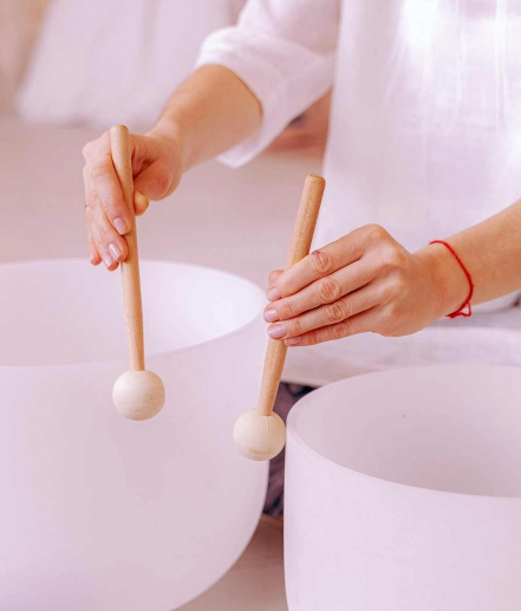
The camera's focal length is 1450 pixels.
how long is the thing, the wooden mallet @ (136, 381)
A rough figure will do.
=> ~21 centimeters
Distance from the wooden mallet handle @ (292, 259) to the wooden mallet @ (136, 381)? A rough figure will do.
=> ~14 centimeters
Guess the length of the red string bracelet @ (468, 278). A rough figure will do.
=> ~6 centimeters
